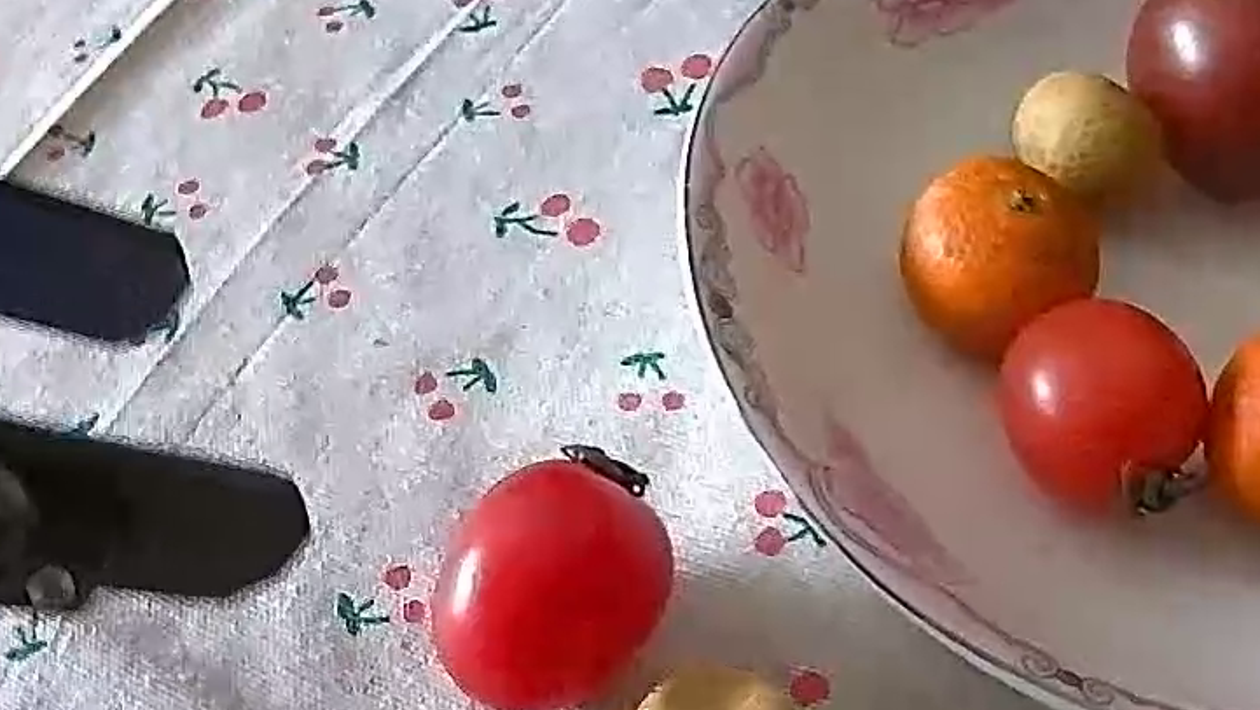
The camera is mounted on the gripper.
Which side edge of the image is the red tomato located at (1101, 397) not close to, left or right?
Left.

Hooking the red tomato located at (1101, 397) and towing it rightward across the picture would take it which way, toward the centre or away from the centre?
Away from the centre.

